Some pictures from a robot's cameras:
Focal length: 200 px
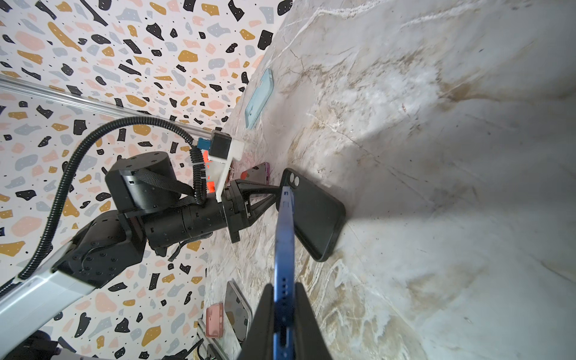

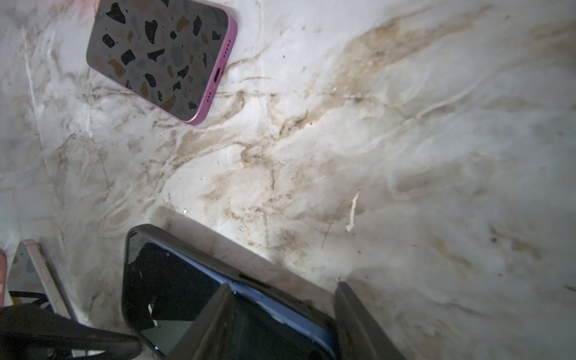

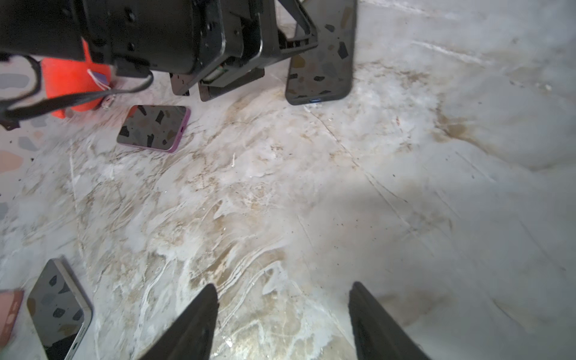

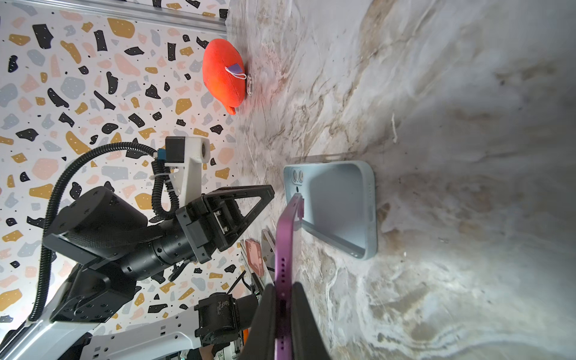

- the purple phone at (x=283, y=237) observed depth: 0.087 m.
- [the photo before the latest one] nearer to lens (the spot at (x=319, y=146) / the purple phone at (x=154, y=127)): The spot at (x=319, y=146).
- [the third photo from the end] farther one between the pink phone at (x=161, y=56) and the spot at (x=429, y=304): The pink phone at (x=161, y=56).
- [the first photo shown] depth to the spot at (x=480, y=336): 0.126 m.
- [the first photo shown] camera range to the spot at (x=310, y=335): 0.064 m.
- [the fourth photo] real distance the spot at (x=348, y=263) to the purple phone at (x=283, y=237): 0.125 m.
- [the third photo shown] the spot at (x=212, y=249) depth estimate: 0.217 m.
